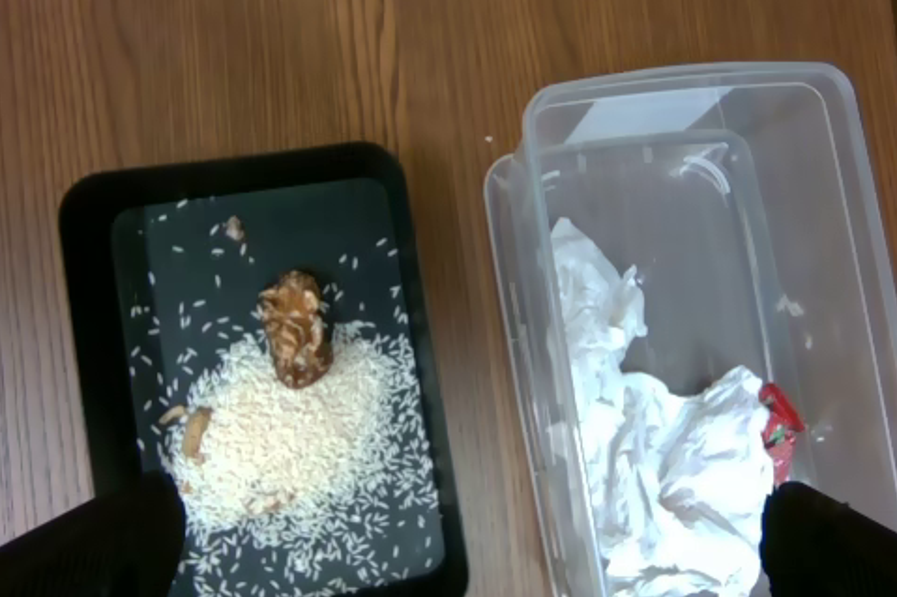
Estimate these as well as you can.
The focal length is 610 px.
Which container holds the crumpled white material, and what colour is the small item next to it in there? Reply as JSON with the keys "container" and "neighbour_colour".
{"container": "clear box", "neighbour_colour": "red"}
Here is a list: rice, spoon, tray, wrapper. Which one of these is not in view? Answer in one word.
Spoon
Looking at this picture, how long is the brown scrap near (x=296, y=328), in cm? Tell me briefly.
6.5 centimeters end to end.
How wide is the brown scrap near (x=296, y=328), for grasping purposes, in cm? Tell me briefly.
Best guess: 3.5 centimeters.
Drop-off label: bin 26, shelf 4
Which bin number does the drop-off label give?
The label gives bin 26.
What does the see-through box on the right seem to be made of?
Clear plastic
